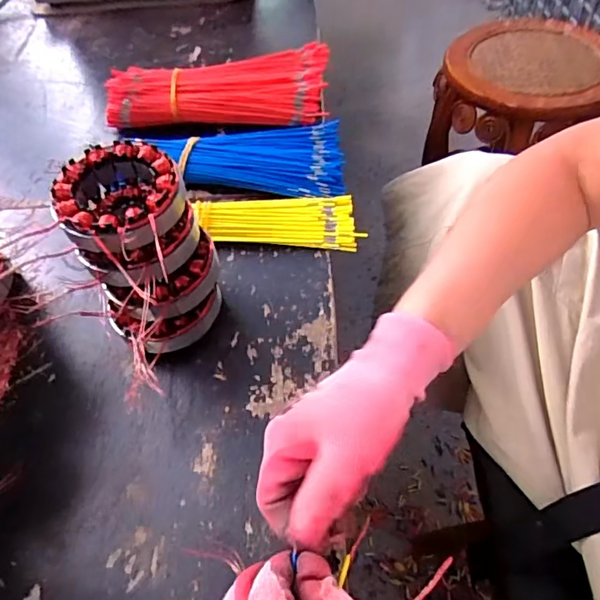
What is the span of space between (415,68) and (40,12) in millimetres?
1222

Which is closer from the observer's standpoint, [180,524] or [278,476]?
[278,476]

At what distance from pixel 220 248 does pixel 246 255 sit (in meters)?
0.025

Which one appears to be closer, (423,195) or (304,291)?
(304,291)

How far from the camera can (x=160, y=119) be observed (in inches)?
22.49

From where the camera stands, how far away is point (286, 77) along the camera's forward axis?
56.4cm

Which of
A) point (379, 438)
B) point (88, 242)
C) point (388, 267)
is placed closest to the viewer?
point (379, 438)

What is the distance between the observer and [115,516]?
34.5cm

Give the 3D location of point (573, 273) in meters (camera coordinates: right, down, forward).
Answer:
(0.249, -0.024, 0.468)

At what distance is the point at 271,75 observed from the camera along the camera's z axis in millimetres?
568

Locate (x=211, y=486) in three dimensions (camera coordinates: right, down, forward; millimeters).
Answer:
(-60, 127, 350)

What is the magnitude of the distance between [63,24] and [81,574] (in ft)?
2.559

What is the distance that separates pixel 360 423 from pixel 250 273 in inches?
8.58

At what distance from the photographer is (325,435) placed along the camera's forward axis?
0.277 metres

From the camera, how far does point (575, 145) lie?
0.351 meters

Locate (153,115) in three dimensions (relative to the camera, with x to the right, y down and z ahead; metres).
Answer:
(-0.162, -0.204, 0.568)

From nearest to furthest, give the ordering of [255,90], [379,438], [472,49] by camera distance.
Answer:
[379,438] → [255,90] → [472,49]

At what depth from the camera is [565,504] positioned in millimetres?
417

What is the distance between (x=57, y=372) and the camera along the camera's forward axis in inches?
16.33

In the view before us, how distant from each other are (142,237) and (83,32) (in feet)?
1.908

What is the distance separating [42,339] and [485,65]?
0.870 meters

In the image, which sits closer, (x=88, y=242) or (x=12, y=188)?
(x=88, y=242)

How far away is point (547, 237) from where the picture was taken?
35.5 cm
